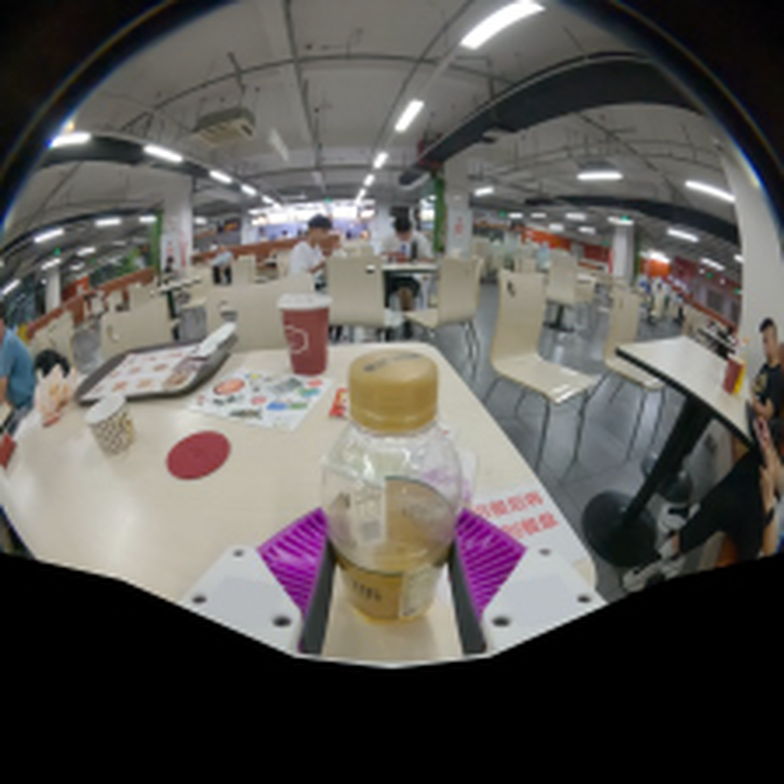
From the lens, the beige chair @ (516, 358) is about one hundred thirty-nine centimetres away.
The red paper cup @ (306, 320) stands twelve centimetres high.
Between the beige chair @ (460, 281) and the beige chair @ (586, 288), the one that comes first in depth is the beige chair @ (460, 281).
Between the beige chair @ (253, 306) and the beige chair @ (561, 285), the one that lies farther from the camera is the beige chair @ (561, 285).
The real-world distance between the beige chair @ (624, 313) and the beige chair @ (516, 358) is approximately eighty-three centimetres.
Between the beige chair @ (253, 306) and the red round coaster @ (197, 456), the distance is sixty-two centimetres.
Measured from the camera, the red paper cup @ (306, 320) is forty-five centimetres away.
